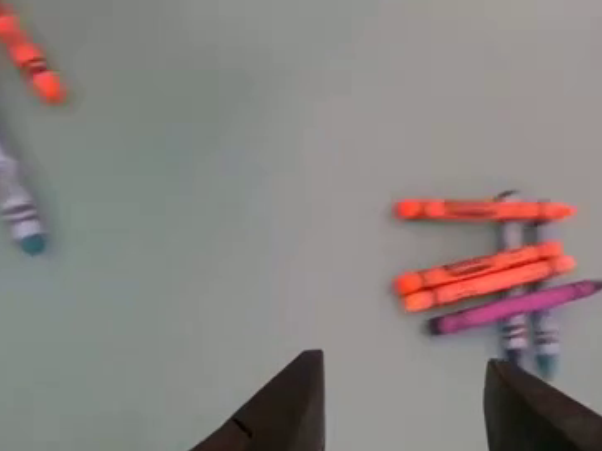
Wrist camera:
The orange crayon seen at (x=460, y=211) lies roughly 15.7 cm from the fingertips.
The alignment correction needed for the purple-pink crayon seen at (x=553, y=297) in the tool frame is 8.0 cm right and 3.4 cm down.
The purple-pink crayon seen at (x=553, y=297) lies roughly 16.2 cm from the fingertips.
